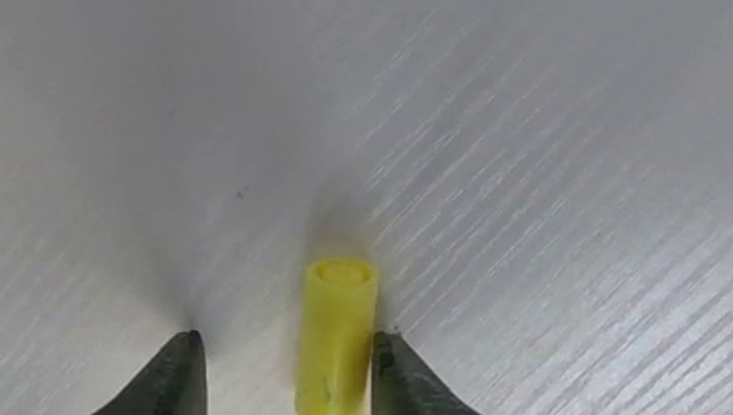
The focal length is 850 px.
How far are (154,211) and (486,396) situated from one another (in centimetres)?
7.1

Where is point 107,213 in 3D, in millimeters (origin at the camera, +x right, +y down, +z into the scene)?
(-44, 1, 138)

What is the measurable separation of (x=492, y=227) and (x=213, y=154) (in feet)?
0.158

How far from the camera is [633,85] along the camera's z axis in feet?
0.447

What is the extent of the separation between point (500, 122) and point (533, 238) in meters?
0.022

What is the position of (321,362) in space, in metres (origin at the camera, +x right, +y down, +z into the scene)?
(-0.008, 0.027, 0.146)

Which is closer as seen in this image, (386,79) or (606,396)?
(386,79)

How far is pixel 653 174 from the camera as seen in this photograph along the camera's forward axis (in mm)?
143

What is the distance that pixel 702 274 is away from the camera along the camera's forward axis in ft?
0.497

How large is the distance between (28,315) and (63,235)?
0.018 metres

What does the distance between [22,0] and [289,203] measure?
5.2cm

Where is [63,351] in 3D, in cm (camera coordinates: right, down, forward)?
(-5.5, 2.6, 14.9)

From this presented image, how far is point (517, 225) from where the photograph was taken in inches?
5.71

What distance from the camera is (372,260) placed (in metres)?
0.146

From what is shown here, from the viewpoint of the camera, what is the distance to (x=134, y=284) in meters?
0.144

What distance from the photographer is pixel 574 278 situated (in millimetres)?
150

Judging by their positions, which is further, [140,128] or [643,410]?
[643,410]

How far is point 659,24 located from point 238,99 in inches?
2.55

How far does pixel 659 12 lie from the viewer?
132mm

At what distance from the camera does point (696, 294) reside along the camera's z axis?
0.503 feet
